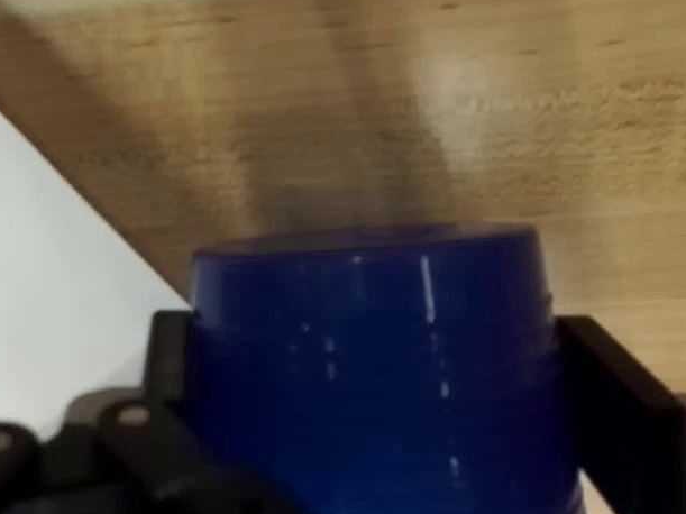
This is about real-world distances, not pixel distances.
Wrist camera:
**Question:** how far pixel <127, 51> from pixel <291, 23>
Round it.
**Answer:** Around 0.04 metres

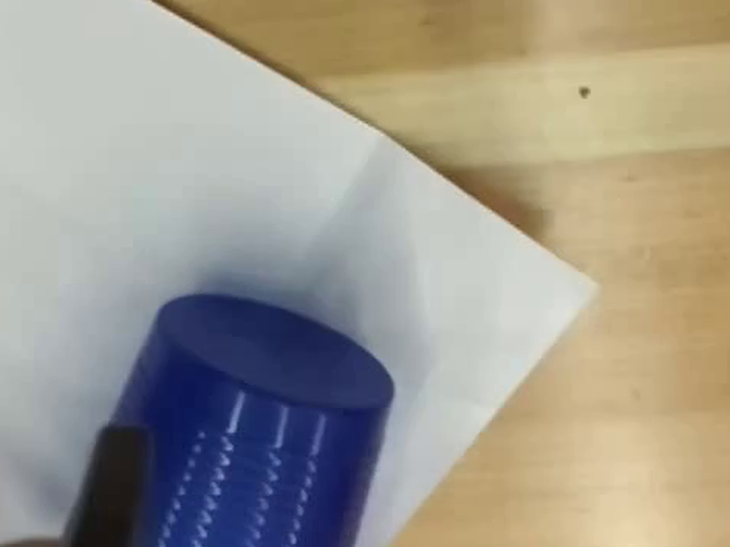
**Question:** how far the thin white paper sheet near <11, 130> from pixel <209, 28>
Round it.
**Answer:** Around 0.06 metres

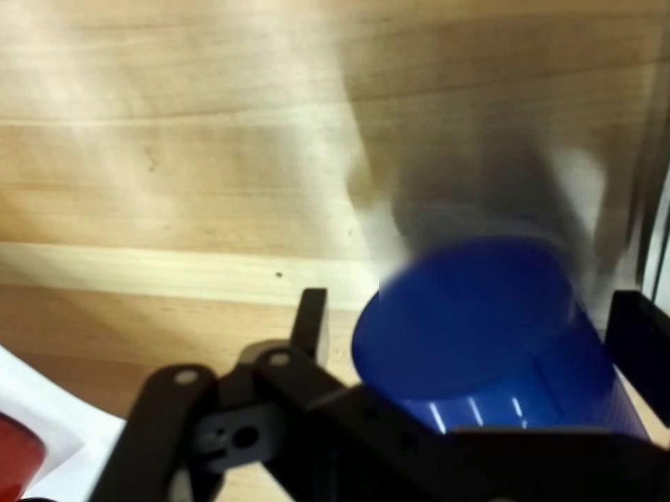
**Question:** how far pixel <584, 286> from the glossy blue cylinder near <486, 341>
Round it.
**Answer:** Around 0.06 metres

